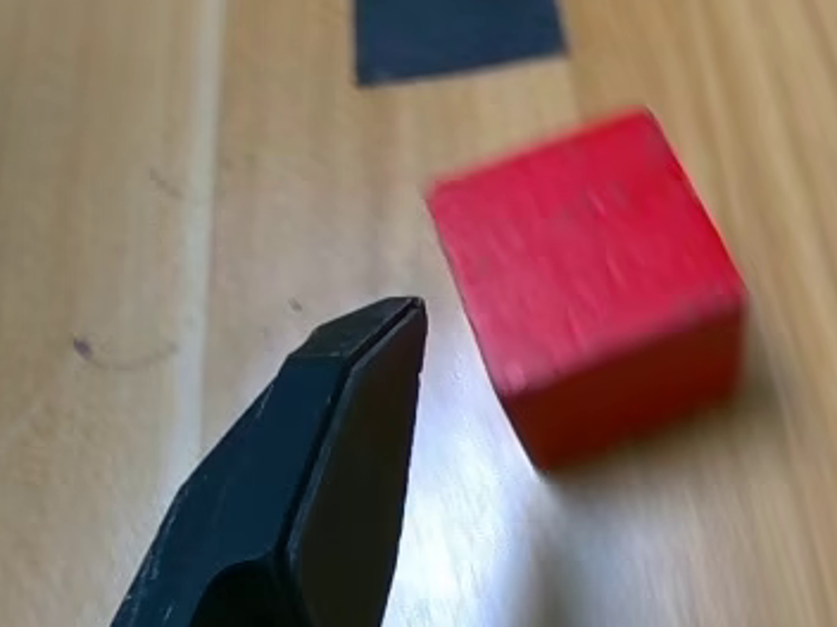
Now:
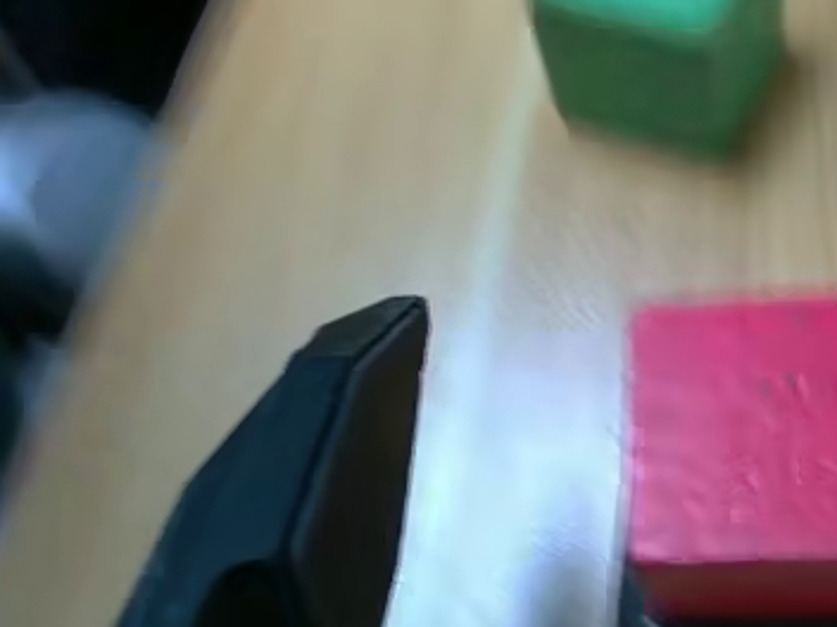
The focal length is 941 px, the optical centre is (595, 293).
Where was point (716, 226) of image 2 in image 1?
out of view
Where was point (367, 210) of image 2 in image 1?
out of view
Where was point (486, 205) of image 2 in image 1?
out of view
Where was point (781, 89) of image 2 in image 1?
out of view
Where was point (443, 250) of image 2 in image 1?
out of view
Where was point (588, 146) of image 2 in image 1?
out of view
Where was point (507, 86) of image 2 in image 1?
out of view
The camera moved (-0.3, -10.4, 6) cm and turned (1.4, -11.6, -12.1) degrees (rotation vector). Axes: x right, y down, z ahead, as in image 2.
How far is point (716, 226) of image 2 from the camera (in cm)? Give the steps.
Match in image 1: out of view, so can't triangulate
Depth by eye: about 19.9 cm
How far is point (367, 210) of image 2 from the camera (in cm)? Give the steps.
Match in image 1: out of view, so can't triangulate
Depth by eye: about 21.4 cm
